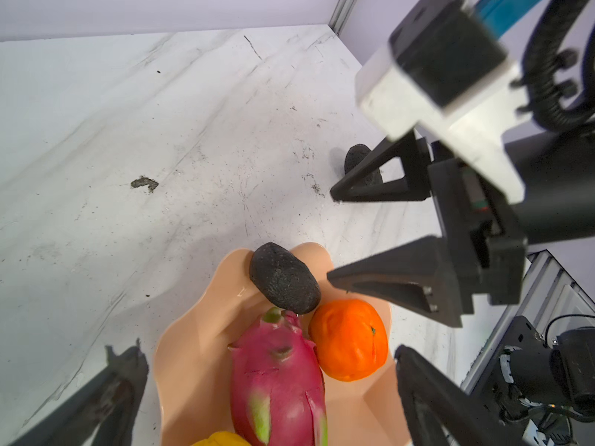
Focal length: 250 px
Sideways adjustment for the black avocado at column 280, row 274? Reply in plain English.
Answer:
Estimate: 0.3 inches right.
Shift needed to aim at the dragon fruit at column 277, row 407, excluding any forward motion? Reply in plain English.
Answer:
Move the gripper 0.2 inches right and 4.6 inches down.
Q: lateral offset of the fruit bowl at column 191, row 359 from the end effector's fingertips. Reply in plain English.
Answer:
About 2.9 inches left, I think.
How much do the fingers need to go left or right to get in line with the orange? Reply in plain English.
Answer:
My estimate is 2.7 inches right.
what's the forward distance to the dragon fruit from the fingertips along the gripper's pointing direction
Reply in plain English.
Answer:
1.9 inches in the pointing direction.
Report the distance the fruit bowl lies ahead of the fingertips along the gripper's heading. Reply in plain English.
Answer:
Around 3.6 inches forward.
